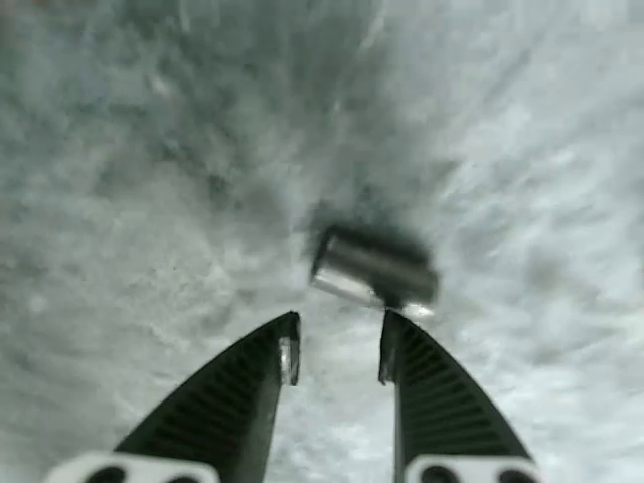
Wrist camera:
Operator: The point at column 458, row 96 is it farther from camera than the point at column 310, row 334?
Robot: Nope.
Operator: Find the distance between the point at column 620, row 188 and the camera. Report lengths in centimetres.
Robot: 12.6
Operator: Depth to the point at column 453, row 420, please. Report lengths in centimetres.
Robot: 8.8
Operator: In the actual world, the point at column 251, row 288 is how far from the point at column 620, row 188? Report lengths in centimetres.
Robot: 11.0
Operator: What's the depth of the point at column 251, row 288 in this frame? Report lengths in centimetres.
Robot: 14.0
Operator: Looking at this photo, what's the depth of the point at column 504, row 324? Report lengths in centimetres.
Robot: 14.3
